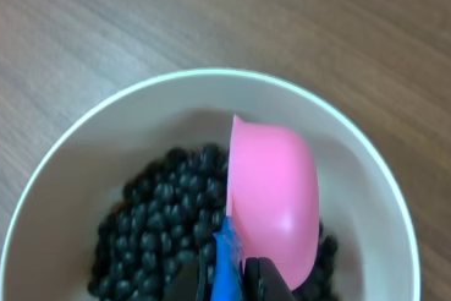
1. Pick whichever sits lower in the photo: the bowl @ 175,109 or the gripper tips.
The gripper tips
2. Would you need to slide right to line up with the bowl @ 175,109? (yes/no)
No
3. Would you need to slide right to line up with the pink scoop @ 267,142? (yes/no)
Yes
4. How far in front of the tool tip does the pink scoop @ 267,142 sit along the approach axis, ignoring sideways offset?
5.0 centimeters
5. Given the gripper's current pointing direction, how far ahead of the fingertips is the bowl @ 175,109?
12.3 centimeters
